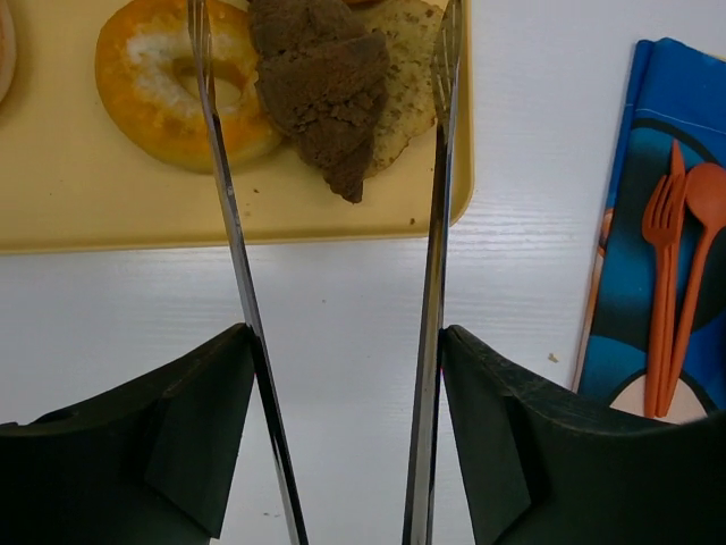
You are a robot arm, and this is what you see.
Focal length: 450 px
**I'd like the distance from the camera to the yellow tray at (115, 193). Report lengths in centimeters. Tell me briefly.**
Close to 25 cm.

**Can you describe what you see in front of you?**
I see a yellow tray of bread on a white surface, with orange cutlery lying on a blue patterned cloth to the right and my two metal fork-like prongs reaching over the tray.

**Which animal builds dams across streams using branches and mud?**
The beaver

**Tell me how far into the scene the paler seeded slice at (403, 78) sits, measured from the camera. Report lengths in centimeters. Answer in a sentence.**
I'd estimate 24 cm.

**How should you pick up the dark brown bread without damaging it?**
Close the tongs gently around its middle and lift slowly so it doesn't get squashed or crumble.

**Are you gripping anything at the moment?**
No, my jaws are open and nothing is held between them.

